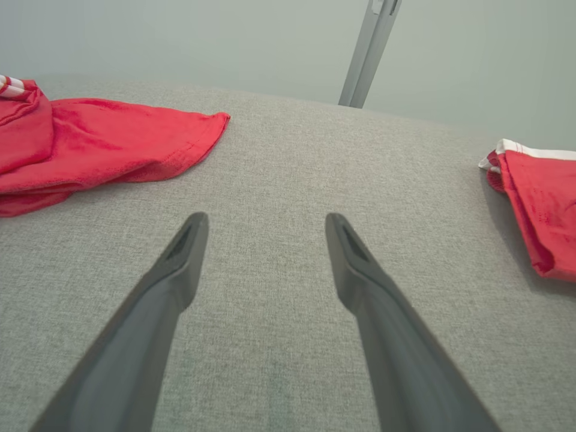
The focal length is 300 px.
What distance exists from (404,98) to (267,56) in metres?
0.358

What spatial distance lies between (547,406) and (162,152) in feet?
0.952

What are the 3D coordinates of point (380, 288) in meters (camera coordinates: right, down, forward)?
(0.024, 0.019, 0.081)

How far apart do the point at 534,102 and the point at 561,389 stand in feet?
2.915

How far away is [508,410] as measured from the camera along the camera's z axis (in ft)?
0.543

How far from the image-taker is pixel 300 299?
177 mm

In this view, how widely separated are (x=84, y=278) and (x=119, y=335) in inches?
4.82

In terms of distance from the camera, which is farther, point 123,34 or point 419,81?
point 419,81

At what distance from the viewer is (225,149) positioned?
0.866 ft

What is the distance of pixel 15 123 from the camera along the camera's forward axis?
0.198 meters

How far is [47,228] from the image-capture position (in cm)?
16.9

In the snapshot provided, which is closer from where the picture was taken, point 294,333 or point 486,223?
point 294,333

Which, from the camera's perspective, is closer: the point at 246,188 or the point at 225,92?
the point at 246,188

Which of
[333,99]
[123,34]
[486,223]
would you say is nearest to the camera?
[486,223]

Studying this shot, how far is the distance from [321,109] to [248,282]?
286 millimetres

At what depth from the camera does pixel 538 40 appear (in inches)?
27.31

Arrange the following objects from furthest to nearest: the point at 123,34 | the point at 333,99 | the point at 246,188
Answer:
the point at 333,99 > the point at 123,34 > the point at 246,188

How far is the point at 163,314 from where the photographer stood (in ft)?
0.233

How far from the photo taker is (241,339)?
0.509ft

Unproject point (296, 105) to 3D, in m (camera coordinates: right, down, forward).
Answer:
(0.011, -0.145, 0.380)

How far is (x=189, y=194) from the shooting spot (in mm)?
214

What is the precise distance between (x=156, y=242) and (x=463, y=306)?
0.203 m

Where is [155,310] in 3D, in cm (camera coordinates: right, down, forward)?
(-3.3, 2.3, 7.0)
